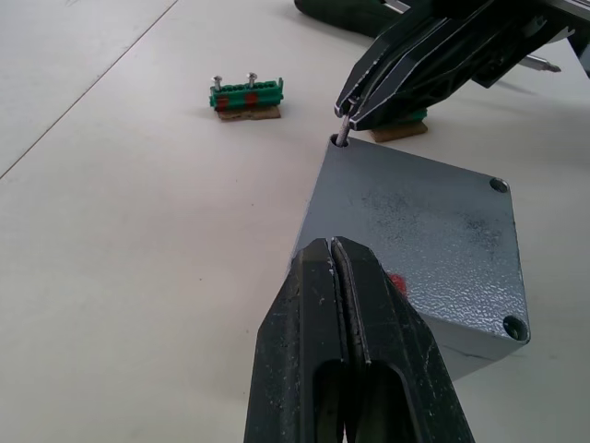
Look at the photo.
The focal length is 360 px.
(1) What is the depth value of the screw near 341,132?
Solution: 14.2 cm.
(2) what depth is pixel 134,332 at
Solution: 15.3 cm.
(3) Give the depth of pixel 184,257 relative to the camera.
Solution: 17.9 cm.
